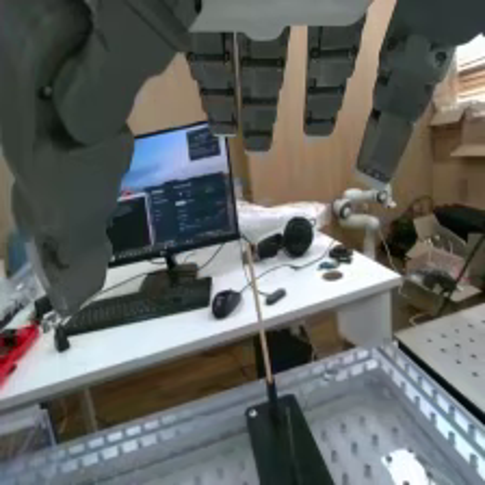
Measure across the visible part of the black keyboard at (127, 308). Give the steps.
Actual size ≈ 43.0 cm
Edge pixels: (68, 322), (210, 291)
Apparent size = √((210 - 68)² + (322 - 291)²) = 145 px
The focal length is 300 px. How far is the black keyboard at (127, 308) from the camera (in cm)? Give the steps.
Depth = focal length · actual size / apparent size = 300 · 43.0 / 145 = 89.0 cm
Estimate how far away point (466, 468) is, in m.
0.285
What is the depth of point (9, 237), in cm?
238.1
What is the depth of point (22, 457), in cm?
36.7
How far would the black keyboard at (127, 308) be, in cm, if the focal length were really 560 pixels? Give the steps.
Depth = focal length · actual size / apparent size = 560 · 43.0 / 145 = 166.1 cm
